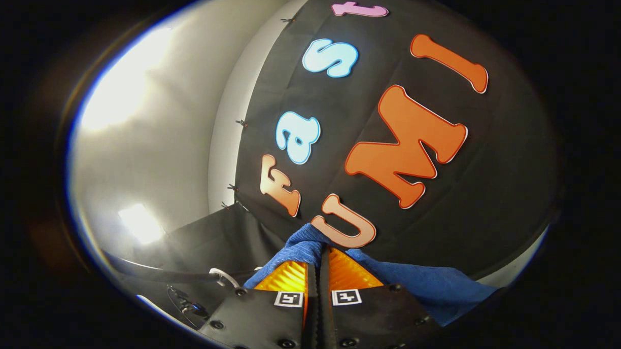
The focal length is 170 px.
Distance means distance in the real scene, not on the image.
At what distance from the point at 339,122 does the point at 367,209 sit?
1.303ft

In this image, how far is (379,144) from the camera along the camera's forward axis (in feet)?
1.682

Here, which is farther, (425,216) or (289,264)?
(425,216)

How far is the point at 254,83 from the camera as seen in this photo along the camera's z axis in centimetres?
85.2

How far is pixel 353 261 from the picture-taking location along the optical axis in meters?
0.102

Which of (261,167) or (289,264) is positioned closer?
(289,264)

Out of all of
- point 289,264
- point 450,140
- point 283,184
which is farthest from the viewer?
point 283,184

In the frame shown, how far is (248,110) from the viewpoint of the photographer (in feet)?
2.997

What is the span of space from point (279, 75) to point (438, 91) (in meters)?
0.739

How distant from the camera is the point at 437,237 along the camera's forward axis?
469 mm

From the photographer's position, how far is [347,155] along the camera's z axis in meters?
0.596

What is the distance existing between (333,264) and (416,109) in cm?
53.4

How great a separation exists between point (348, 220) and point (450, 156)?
0.488 meters

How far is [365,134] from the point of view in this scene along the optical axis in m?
0.537

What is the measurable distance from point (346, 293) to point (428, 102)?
1.867 ft

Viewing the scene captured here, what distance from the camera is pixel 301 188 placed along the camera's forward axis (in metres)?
0.737

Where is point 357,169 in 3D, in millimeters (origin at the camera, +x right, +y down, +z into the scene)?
(175, -20, 584)

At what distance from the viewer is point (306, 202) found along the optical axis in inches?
28.73

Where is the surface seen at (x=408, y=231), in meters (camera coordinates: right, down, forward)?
(0.394, 0.258, 0.532)

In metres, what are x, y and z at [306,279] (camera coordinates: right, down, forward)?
(-0.003, 0.074, 0.082)

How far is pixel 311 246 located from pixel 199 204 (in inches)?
65.46

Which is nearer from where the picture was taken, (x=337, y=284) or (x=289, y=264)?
(x=337, y=284)

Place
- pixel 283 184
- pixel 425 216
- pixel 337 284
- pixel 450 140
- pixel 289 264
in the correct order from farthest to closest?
pixel 283 184, pixel 425 216, pixel 450 140, pixel 289 264, pixel 337 284
